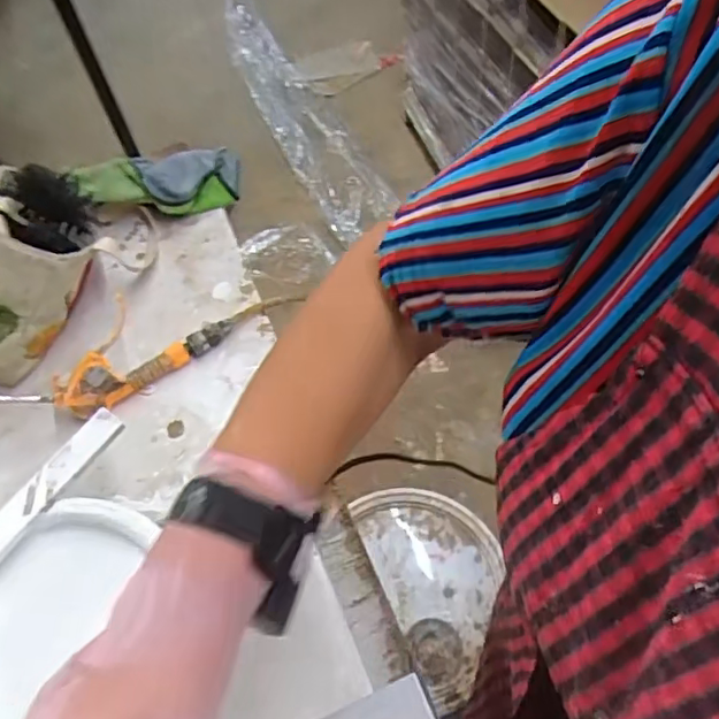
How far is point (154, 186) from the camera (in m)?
0.80
